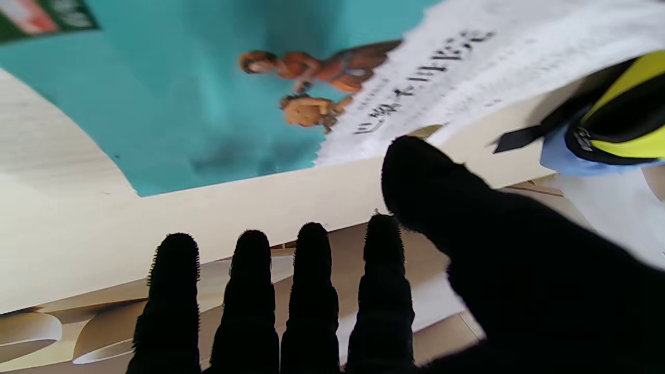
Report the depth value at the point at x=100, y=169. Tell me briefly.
15cm, roughly.
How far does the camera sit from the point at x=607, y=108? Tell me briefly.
It's roughly 20cm from the lens.
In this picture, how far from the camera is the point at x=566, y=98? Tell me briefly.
I'd say 23cm.
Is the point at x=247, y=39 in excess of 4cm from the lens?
yes
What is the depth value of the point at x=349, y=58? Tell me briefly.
Maybe 12cm.
